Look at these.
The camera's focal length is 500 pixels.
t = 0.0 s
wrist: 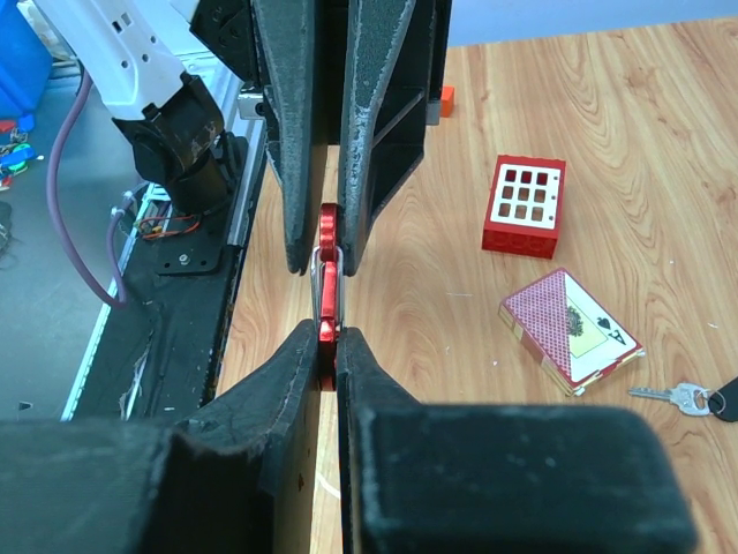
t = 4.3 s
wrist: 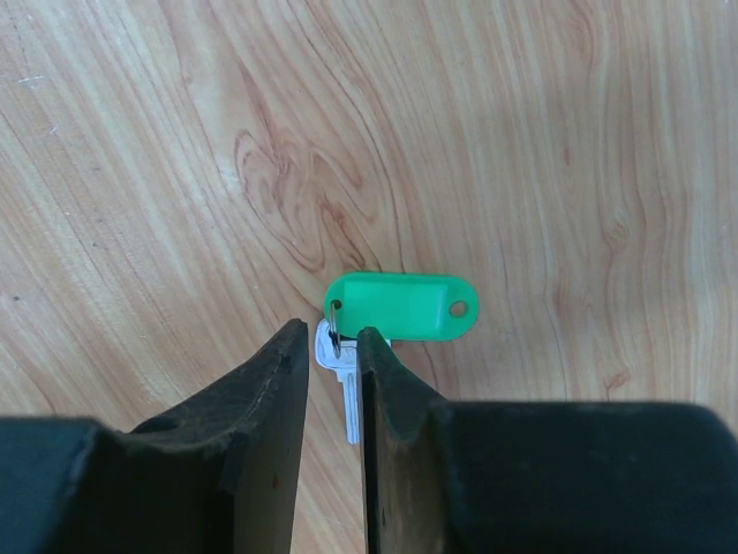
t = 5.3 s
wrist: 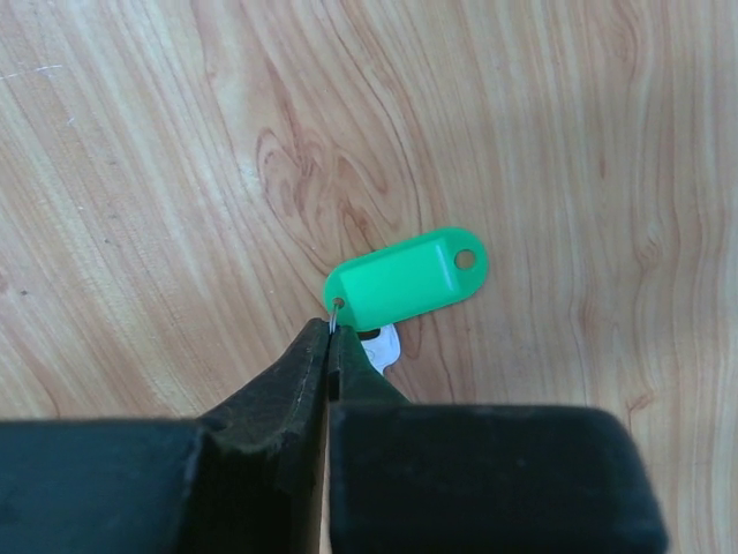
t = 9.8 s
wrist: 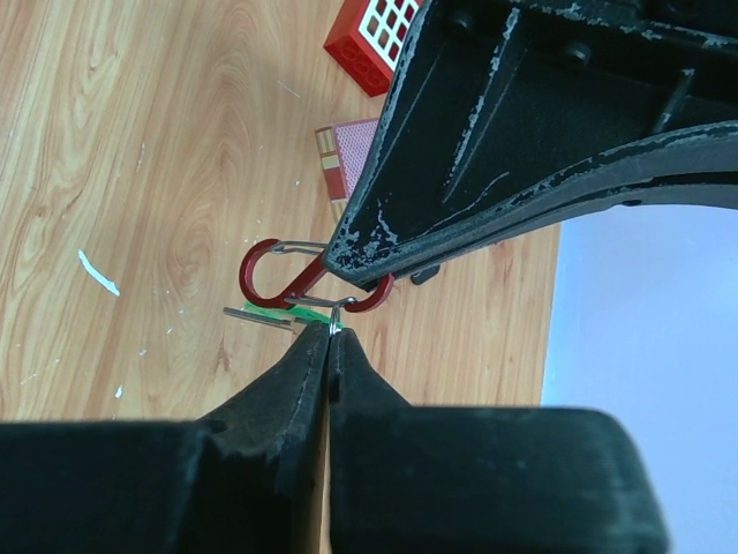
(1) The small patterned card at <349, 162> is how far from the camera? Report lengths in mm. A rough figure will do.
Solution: Maybe 394 mm.
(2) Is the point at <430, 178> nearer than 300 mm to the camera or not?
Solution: Yep
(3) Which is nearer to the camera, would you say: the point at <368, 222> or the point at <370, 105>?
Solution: The point at <368, 222> is closest.
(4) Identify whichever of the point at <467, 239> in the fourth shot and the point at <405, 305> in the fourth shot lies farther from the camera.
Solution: Looks like the point at <405, 305> in the fourth shot.
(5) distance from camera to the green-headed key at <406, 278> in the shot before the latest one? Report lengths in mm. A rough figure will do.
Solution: The green-headed key at <406, 278> in the shot before the latest one sits about 144 mm away.
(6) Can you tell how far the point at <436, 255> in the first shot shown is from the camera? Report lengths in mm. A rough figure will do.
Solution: That's 475 mm.
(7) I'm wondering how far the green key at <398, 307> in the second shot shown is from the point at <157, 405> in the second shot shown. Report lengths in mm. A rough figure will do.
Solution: Around 94 mm, point to point.
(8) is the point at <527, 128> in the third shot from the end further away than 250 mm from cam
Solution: Nope
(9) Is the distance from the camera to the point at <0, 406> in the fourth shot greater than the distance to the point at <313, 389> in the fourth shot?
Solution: Yep
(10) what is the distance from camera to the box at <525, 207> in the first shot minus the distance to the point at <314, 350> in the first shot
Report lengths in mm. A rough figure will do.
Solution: Roughly 336 mm farther from the camera.
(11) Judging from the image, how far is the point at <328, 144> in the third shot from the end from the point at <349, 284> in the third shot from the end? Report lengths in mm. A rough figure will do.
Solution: I get 42 mm.
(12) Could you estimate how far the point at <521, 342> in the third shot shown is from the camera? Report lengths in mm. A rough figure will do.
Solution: It's roughly 159 mm from the lens.
